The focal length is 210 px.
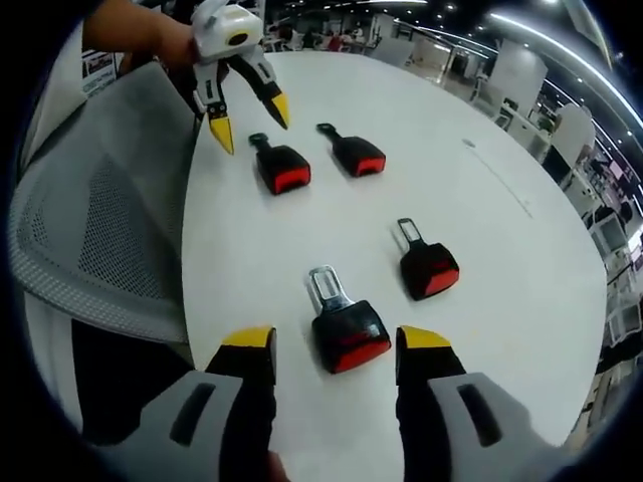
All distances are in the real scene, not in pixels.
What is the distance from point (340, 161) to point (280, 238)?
15.6cm

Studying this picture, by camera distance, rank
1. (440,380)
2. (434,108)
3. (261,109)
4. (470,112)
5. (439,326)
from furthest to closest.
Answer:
(470,112)
(434,108)
(261,109)
(439,326)
(440,380)

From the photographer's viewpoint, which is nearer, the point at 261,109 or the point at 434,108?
the point at 261,109

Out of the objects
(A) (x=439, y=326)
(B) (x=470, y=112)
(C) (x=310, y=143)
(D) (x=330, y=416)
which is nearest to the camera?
(D) (x=330, y=416)

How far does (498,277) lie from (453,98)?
3.050 feet

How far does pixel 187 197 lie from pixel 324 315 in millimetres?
228

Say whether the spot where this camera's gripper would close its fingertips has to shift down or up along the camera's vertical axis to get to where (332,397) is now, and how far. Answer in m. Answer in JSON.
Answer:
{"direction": "down", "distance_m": 0.061}

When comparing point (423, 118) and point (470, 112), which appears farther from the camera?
point (470, 112)

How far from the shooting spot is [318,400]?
13.3 cm

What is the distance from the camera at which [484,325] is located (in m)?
0.181

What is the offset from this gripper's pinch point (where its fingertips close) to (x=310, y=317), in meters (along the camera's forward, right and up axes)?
(0.048, -0.018, -0.003)

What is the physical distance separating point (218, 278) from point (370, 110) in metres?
0.468

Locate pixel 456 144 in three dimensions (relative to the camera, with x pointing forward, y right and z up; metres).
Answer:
(0.407, 0.312, 0.235)

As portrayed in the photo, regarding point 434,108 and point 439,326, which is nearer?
point 439,326

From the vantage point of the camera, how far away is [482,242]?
257mm

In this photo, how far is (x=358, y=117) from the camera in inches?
15.72

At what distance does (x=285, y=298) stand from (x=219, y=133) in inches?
7.91

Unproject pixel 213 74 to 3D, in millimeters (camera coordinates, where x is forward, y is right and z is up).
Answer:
(169, -136, 200)

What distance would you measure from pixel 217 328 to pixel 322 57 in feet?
4.054

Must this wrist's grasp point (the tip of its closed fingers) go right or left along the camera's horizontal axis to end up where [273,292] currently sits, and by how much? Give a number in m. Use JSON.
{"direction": "left", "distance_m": 0.051}

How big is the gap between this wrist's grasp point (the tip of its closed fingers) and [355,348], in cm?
2.5

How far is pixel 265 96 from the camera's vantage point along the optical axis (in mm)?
209

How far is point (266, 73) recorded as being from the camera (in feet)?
0.630

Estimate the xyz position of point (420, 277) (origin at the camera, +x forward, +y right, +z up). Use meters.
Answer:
(0.182, 0.086, -0.033)

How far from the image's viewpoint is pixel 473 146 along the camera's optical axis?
423 millimetres

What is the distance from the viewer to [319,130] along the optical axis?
0.354 meters

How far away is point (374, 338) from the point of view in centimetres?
14.1
